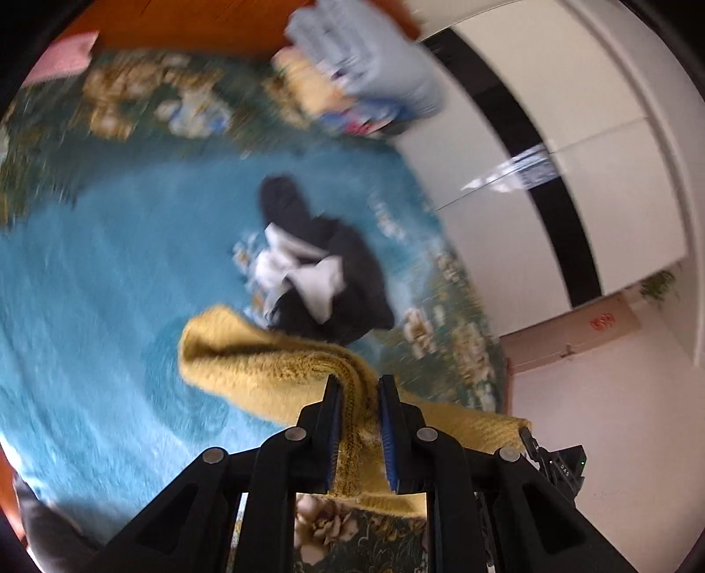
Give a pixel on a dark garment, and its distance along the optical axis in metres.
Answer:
(363, 275), 0.460 metres

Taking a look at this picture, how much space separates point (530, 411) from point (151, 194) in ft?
9.64

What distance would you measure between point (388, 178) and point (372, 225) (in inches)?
16.06

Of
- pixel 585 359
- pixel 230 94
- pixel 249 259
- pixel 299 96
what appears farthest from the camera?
pixel 585 359

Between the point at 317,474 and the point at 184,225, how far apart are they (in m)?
0.44

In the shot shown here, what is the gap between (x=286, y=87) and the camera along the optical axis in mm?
716

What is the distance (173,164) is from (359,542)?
2.575ft

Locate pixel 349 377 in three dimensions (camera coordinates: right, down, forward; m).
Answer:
(-0.003, 0.028, 0.113)

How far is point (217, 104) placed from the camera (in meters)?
0.47

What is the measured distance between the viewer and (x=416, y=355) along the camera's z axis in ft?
2.44

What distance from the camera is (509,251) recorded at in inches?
60.73

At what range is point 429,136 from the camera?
1.40 metres

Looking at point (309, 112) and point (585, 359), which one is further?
point (585, 359)

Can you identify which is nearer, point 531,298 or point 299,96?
point 299,96

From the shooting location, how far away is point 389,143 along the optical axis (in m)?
1.29

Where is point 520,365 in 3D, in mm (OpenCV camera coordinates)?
(1872, 618, 2648)

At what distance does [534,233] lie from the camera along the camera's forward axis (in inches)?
55.71

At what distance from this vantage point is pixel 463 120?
1261 millimetres

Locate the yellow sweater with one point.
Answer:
(247, 370)

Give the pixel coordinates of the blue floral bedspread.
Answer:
(88,287)
